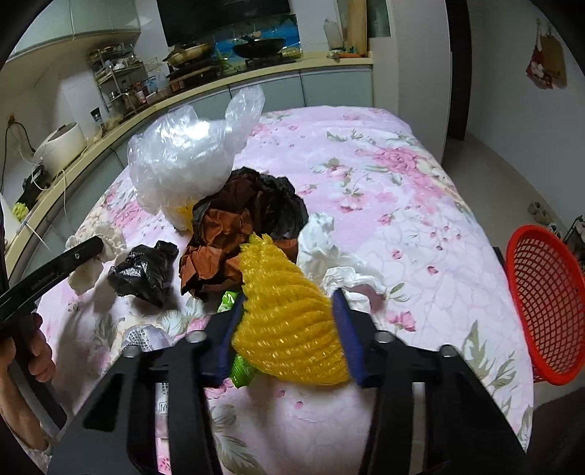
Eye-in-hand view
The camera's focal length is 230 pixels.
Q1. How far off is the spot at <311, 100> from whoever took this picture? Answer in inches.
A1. ~39.3 in

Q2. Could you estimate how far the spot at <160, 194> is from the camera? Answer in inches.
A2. ~5.1 in

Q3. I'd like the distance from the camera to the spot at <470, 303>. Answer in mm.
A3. ~121 mm

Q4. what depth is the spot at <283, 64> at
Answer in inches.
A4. ~33.8 in

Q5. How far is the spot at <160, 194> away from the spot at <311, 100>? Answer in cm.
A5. ~112.5 cm

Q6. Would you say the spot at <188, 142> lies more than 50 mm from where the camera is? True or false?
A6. true

